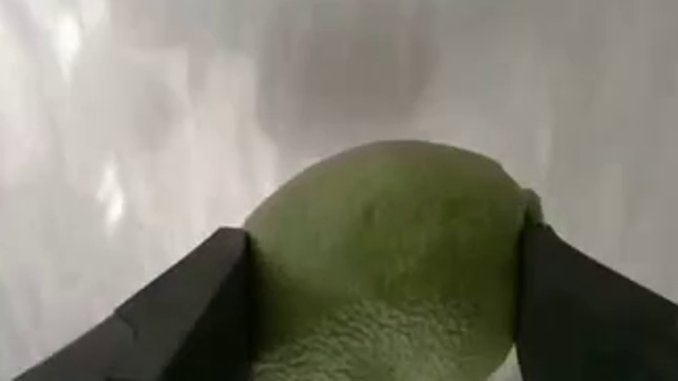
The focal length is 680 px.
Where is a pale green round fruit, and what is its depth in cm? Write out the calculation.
Pixel: (388, 231)
Endpoints: (257, 296), (516, 293)
Size in pixels = √((516 - 257)² + (296 - 293)²) = 259 px
Physical size ≈ 3.6 cm
Depth = focal length · physical size / size in pixels = 680 · 3.6 / 259 = 9.5 cm
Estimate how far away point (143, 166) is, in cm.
17.2
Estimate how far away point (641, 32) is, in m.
0.160
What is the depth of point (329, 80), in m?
0.163
